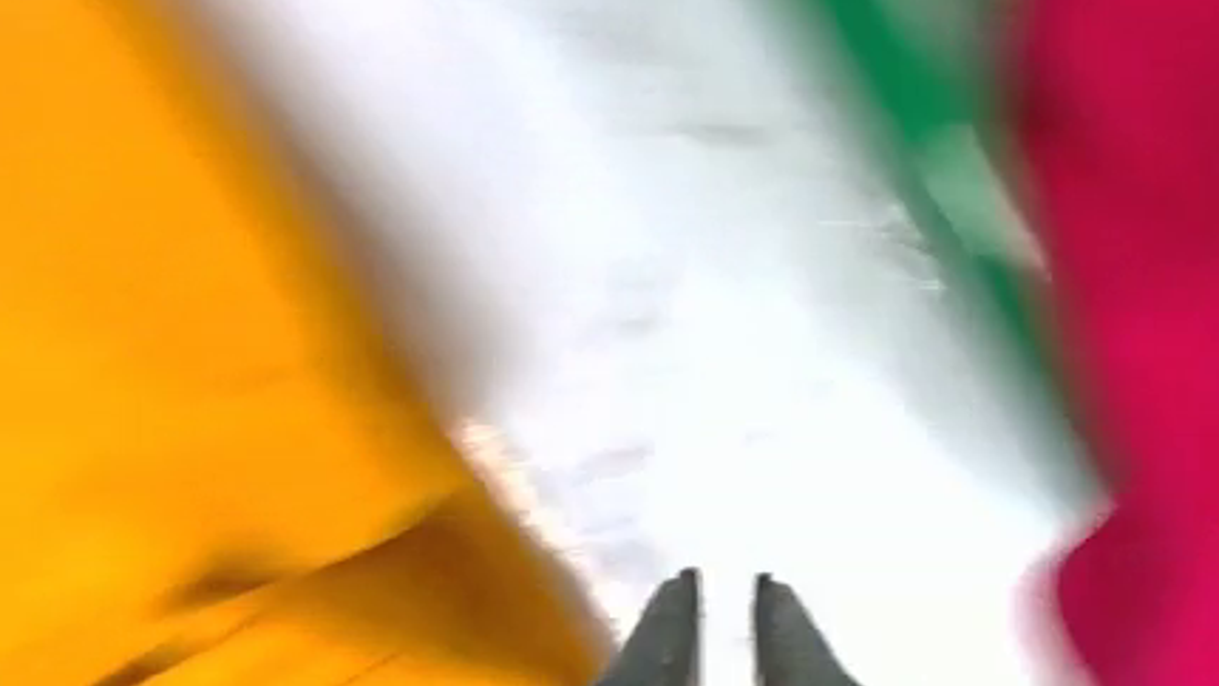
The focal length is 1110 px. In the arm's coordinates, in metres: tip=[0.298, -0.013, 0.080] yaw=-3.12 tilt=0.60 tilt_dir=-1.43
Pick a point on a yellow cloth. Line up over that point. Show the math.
Yellow cloth: pixel (174, 554)
Where the gripper would land: (754, 472)
Offset right in the image ≈ -0.109 m
Offset up in the image ≈ -0.015 m
Image right, in the arm's axes = (cos(yaw), sin(yaw)) = (cos(-3.12), sin(-3.12)) = (-1.000, -0.022)
Image up, in the arm's axes = (-sin(yaw), cos(yaw)) = (0.022, -1.000)
Move = offset right · image right + offset up · image up = -0.109 · (-1.000, -0.022) + (-0.015) · (0.022, -1.000) = (0.109, 0.017) m
Goal = tip + move = (0.298, -0.013) + (0.109, 0.017) = (0.407, 0.004) m
Length of the move = √(0.109² + 0.017²) = 0.110 m
Lined up already (within 0.02 m)? 0.110 ≥ 0.02, so no
